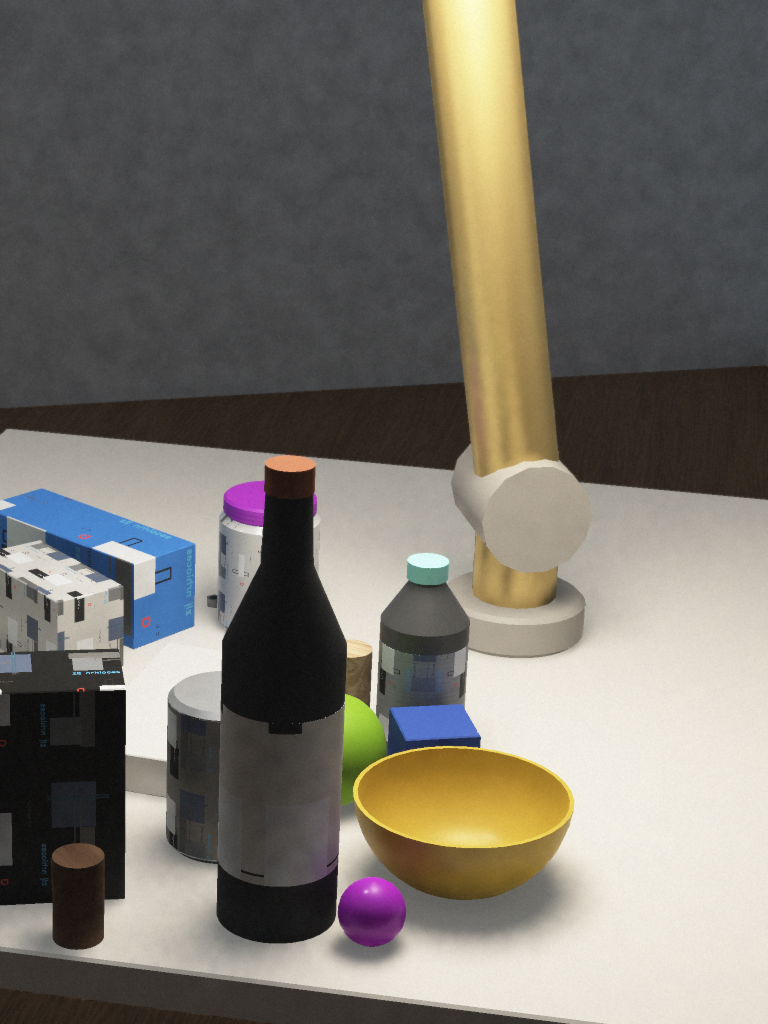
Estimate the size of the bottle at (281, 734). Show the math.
Actual span ~ 30.6 cm
Edge pixels: (275, 943), (290, 456)
Span in the image = sqrt((290 - 275)**2 + (943 - 456)**2) = 487 px
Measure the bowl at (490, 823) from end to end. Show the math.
Actual span ~ 13.5 cm
Edge pixels: (358, 823), (570, 823)
Span in the image = 570 - 358 = 212 px
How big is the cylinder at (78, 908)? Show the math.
Actual span ~ 6.4 cm
Edge pixels: (78, 843), (78, 949)
Span in the image = 949 - 843 = 106 px
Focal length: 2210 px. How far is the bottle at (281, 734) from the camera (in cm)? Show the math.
Distance = focal length * actual span / span in the image = 2210 * 30.6 / 487 = 138.9 cm
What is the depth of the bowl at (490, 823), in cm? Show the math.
Distance = focal length * actual span / span in the image = 2210 * 13.5 / 212 = 140.7 cm
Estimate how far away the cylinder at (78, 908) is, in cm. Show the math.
Distance = focal length * actual span / span in the image = 2210 * 6.4 / 106 = 133.4 cm
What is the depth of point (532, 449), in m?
1.764
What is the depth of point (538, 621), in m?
1.792
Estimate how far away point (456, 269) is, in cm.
172.8
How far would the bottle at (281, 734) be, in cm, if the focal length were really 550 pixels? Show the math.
Distance = focal length * actual span / span in the image = 550 * 30.6 / 487 = 34.6 cm
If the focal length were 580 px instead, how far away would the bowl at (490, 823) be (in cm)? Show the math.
Distance = focal length * actual span / span in the image = 580 * 13.5 / 212 = 36.9 cm
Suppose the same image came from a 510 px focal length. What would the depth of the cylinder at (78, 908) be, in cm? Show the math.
Distance = focal length * actual span / span in the image = 510 * 6.4 / 106 = 30.8 cm
